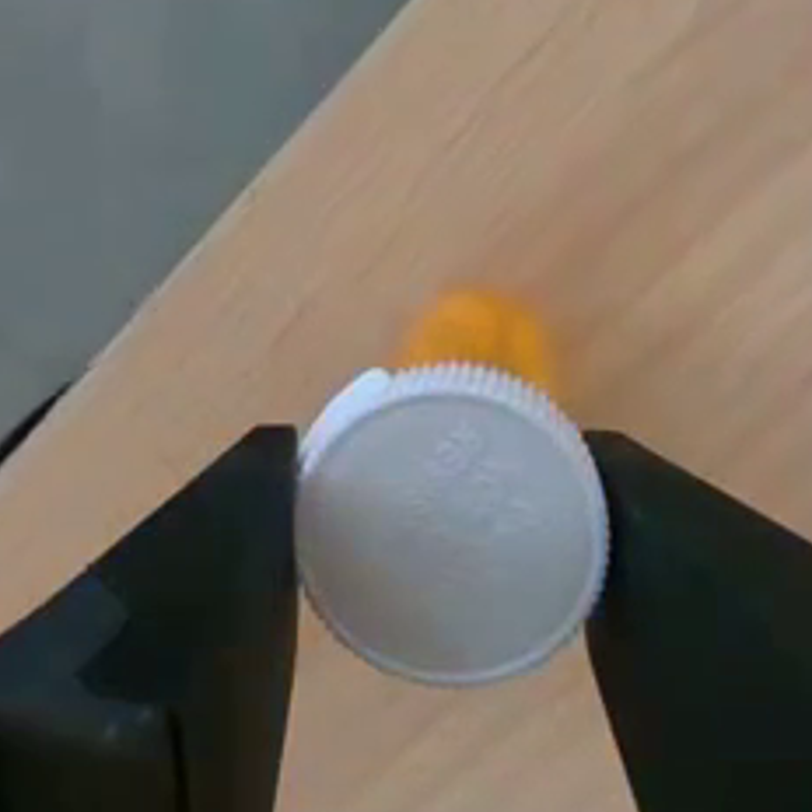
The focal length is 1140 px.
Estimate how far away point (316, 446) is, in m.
0.095
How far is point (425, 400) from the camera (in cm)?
9.2
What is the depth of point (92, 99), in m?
1.222
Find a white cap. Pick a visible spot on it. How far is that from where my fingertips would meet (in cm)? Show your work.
Where the fingertips would meet: at (440, 480), depth ≈ 11.0 cm
White cap: at (453, 526), depth ≈ 9.2 cm
Ahead = object depth − fingertip depth = 9.2 − 11.0 = -1.8 cm
Right of the fingertips ≈ -0.1 cm
Down from the fingertips ≈ 0.1 cm
Distance = √(ahead² + right² + down²) = √((-1.8)² + (-0.1)² + 0.1²) = 1.8 cm
